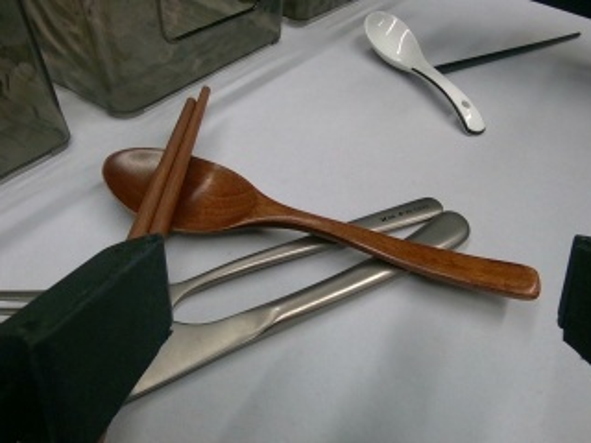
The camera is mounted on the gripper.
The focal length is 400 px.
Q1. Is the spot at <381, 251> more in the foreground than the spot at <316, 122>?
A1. yep

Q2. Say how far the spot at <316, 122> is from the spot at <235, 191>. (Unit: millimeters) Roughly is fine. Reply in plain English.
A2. About 87 mm.

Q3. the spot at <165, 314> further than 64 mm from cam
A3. yep

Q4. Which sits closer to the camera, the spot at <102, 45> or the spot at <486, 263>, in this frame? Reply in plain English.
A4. The spot at <486, 263> is nearer.

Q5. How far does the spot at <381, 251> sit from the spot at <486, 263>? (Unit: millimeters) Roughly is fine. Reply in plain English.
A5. Estimated: 44 mm.

